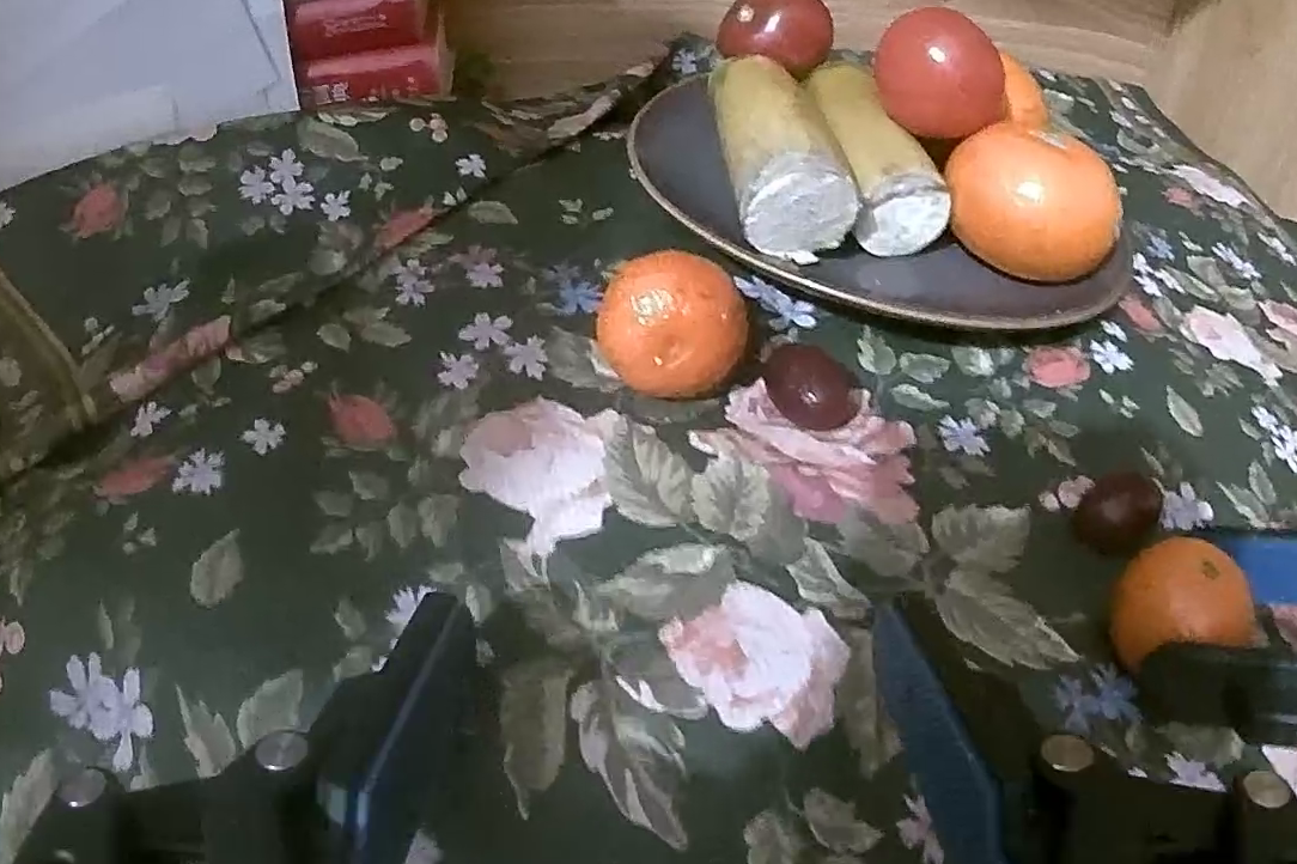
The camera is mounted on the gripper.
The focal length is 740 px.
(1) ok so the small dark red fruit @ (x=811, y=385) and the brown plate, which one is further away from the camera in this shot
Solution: the brown plate
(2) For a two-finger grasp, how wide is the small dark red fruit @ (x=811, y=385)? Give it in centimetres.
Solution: 2.6 centimeters
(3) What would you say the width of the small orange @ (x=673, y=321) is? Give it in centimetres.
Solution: 3.7 centimeters
